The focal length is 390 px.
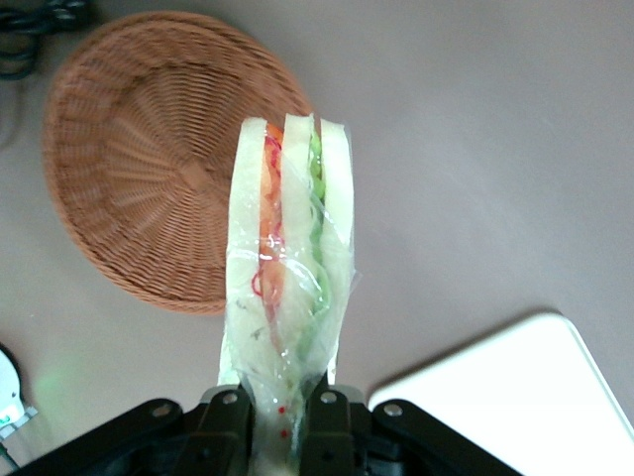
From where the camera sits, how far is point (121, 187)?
427 mm

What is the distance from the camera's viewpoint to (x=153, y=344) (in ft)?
1.69

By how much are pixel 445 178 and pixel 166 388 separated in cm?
46.0

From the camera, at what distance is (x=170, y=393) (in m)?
0.54

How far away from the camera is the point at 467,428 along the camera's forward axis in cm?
49.5

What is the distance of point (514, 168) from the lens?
38.7cm

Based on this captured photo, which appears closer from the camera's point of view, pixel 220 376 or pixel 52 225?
pixel 220 376

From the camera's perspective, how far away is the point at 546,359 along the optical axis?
0.45 m

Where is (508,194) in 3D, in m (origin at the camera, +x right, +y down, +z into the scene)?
(0.195, -0.050, 0.396)

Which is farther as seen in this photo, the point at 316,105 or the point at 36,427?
the point at 36,427

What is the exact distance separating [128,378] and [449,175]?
0.50 m

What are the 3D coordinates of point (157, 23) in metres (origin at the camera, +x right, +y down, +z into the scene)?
(-0.139, -0.188, 0.327)

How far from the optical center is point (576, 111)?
363 mm

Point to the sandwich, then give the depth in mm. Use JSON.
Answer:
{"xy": [286, 269], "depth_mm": 124}

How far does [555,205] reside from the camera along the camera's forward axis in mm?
394

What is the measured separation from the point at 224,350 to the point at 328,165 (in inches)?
3.12

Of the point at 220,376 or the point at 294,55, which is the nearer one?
the point at 220,376

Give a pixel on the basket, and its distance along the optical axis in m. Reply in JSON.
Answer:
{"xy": [148, 160], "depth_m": 0.413}

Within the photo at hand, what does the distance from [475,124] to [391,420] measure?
1.137ft
